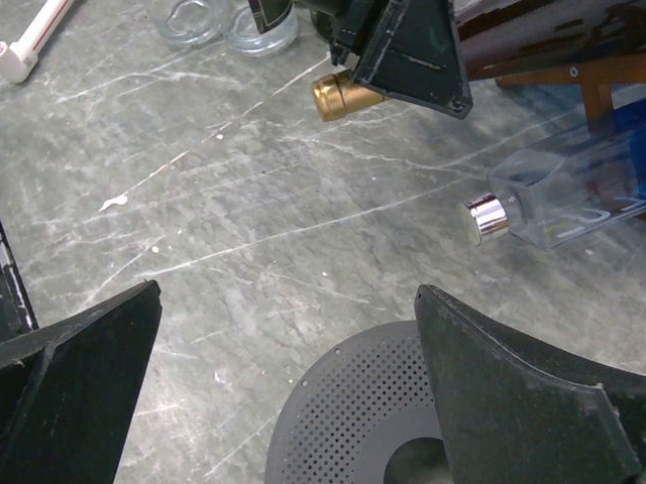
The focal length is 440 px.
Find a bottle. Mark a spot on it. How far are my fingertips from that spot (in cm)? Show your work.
Where the fingertips would meet: pixel (284, 295), depth ≈ 14.9 cm
Bottle: pixel (613, 168), depth ≈ 28.5 cm
Forward = object depth - fingertip depth = 28.5 - 14.9 = 13.6 cm
Right of the fingertips ≈ 21.1 cm
Down from the fingertips ≈ -6.5 cm
Straight-line distance = sqrt(forward^2 + right^2 + down^2) = sqrt(13.6^2 + 21.1^2 + (-6.5)^2) = 25.9 cm
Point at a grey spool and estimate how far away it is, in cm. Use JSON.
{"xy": [360, 408], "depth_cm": 27.6}
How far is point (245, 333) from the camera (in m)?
0.380
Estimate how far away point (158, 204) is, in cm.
45.7
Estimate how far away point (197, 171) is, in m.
0.466
